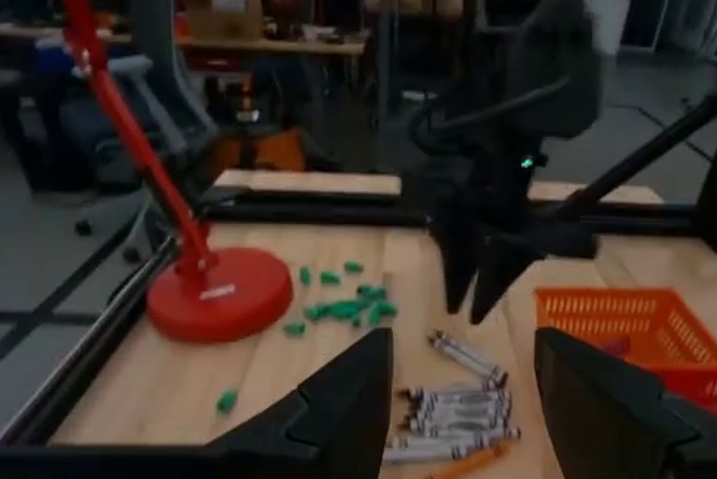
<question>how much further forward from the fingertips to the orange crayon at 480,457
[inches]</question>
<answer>About 8.0 in.</answer>
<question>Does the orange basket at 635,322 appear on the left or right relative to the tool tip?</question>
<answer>Right.</answer>
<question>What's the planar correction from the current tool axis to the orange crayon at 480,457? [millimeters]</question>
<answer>Right: 29 mm and down: 210 mm.</answer>
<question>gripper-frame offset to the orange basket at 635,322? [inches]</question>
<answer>Right: 8.0 in, down: 6.6 in and forward: 14.0 in.</answer>
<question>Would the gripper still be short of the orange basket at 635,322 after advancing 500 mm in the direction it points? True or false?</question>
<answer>False.</answer>
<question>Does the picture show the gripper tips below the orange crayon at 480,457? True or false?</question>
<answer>False.</answer>
